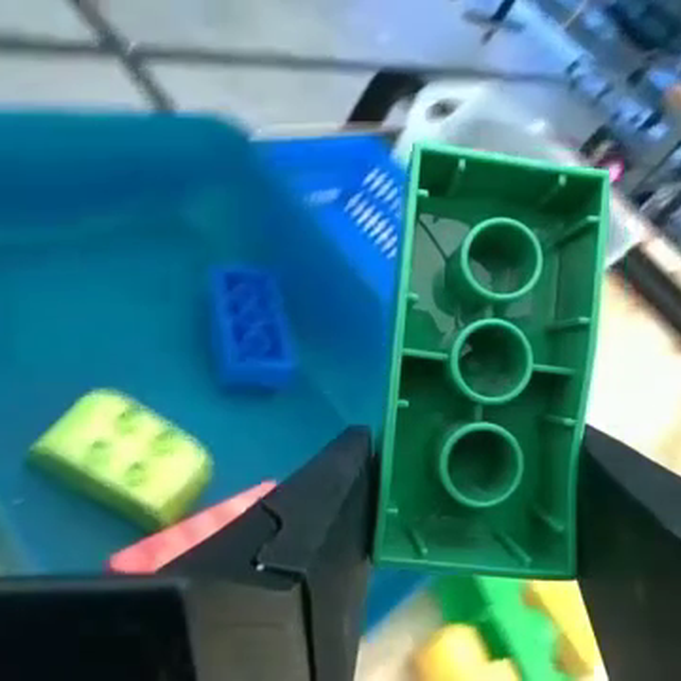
**How far should the jaws open to grab the small green brick located at (x=112, y=447)?**
38 millimeters

**What's your best estimate of how long the small green brick located at (x=112, y=447) is?**
58 millimeters

**For the small green brick located at (x=112, y=447) and the blue tray located at (x=40, y=226), whose distance to the camera is larger?**
the blue tray

